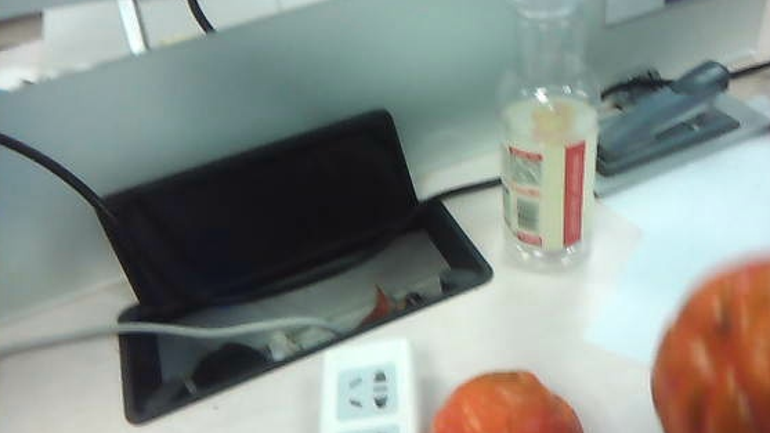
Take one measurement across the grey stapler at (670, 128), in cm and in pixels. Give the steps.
Physical span ≈ 6.4 cm
Edge pixels: (655, 91), (685, 161)
Span in pixels = √((685 − 655)² + (161 − 91)²) = 76 px
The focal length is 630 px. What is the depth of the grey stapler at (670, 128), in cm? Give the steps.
Distance from the camera = focal length × physical span ÷ span in pixels = 630 × 6.4 ÷ 76 = 53.1 cm
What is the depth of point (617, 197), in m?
0.50
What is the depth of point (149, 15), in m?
0.56
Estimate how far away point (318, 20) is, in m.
0.44
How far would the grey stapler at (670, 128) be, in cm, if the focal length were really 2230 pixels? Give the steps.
Distance from the camera = focal length × physical span ÷ span in pixels = 2230 × 6.4 ÷ 76 = 187.8 cm
